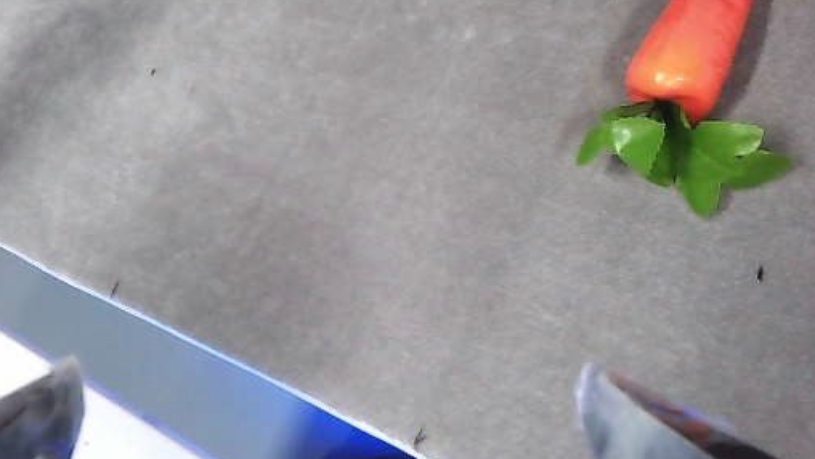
Q1. Would moving the gripper 8 cm in its pointing direction leave it still before the carrot at x=682, y=61? Yes or no?
A1. yes

Q2. The carrot at x=682, y=61 — how much sideways and how much up or down to line up, in centimetres? Digits only. Count right and up as positive.
A2. 14.8, 3.3

